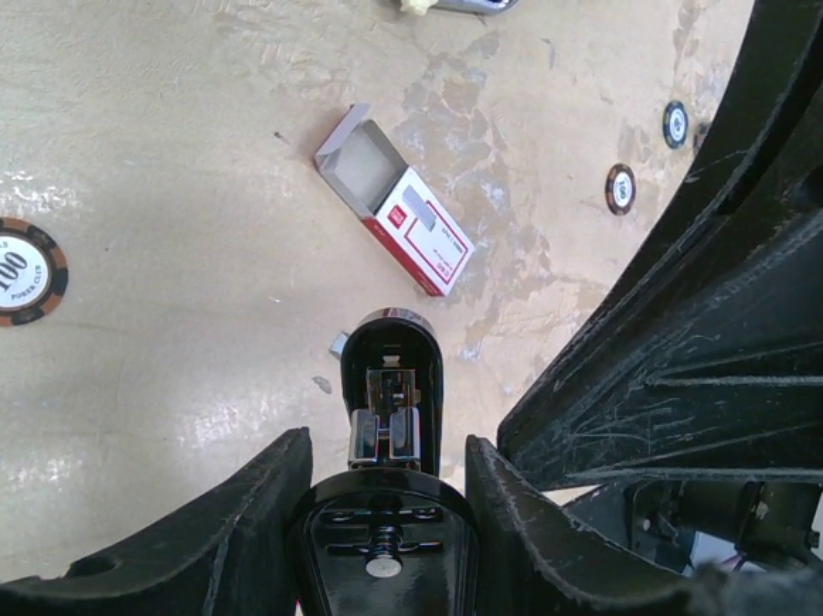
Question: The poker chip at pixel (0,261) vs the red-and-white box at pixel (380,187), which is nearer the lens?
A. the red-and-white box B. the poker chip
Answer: B. the poker chip

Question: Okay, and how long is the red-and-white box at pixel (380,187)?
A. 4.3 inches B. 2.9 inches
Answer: A. 4.3 inches

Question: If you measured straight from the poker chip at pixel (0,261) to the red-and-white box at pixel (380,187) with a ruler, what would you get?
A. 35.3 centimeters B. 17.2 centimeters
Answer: B. 17.2 centimeters

